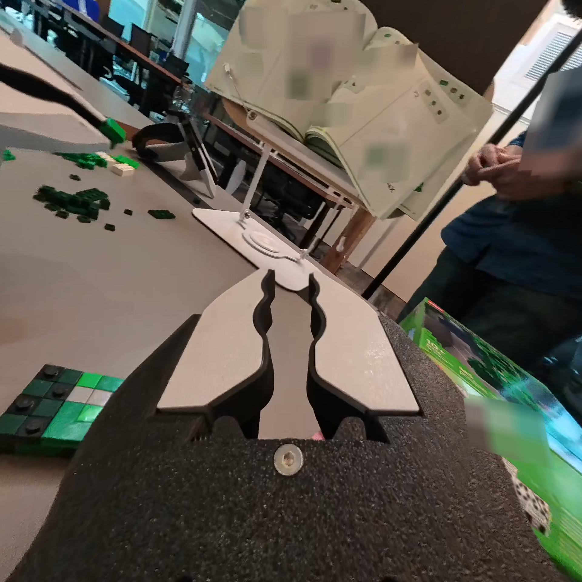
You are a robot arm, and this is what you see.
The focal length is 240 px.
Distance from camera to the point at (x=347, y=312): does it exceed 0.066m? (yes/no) yes
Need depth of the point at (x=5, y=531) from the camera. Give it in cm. around 8.7cm
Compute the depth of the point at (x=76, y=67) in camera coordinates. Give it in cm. around 73.6cm
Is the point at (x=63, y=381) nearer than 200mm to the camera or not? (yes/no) yes
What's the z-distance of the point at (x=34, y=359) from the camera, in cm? around 13.2cm
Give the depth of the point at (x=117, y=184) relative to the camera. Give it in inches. around 13.5in
